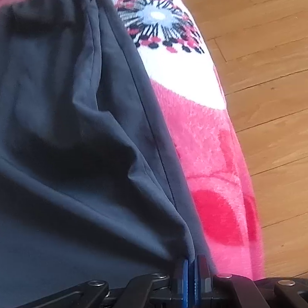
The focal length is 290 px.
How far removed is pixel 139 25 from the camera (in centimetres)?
29.0

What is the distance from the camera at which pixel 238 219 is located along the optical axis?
0.217 m

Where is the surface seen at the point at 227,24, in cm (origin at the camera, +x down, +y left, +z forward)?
(-47.2, -24.3, 92.8)

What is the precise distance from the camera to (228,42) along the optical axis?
883mm

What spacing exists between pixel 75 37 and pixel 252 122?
0.546 m

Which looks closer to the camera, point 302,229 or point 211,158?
point 211,158

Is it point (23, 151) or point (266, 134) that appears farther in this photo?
point (266, 134)

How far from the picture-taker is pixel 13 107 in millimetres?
287

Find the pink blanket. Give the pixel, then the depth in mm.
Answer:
[206,131], 235 mm

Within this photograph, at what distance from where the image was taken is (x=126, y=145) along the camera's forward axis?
0.181 m

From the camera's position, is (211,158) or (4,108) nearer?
(211,158)

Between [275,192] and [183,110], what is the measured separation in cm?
47.0

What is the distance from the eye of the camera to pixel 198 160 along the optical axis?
0.219 metres

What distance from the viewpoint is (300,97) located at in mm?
692

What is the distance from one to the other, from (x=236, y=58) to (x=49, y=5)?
0.646 metres

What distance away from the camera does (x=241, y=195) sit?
23.5cm

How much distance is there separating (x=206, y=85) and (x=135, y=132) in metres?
0.089

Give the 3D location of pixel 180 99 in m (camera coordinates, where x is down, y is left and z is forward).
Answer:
(-0.047, -0.021, 0.241)
